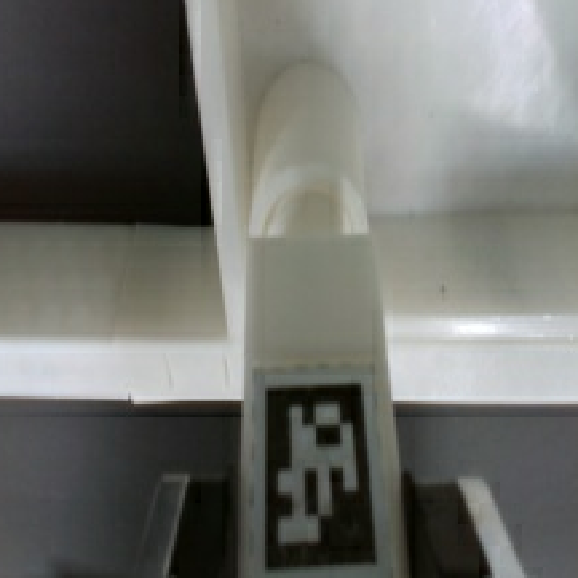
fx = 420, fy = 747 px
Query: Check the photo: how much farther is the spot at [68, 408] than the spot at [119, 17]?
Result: approximately 9.4cm
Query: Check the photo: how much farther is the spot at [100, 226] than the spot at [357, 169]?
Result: approximately 4.3cm
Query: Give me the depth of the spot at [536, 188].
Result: approximately 13.8cm
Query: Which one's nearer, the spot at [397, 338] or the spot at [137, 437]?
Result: the spot at [397, 338]
